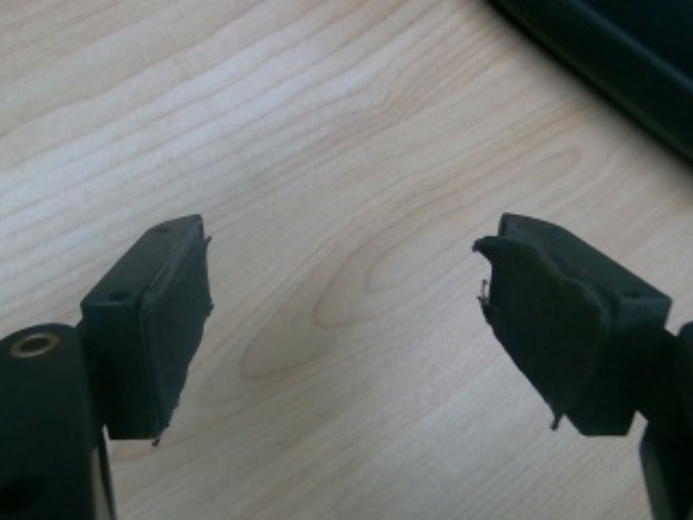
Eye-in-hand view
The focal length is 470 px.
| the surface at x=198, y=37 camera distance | 0.174 m |
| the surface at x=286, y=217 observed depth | 0.166 m |
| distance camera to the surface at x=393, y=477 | 0.154 m |
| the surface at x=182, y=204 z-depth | 0.161 m |
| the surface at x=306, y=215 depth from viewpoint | 0.168 m |
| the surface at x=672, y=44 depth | 0.176 m |
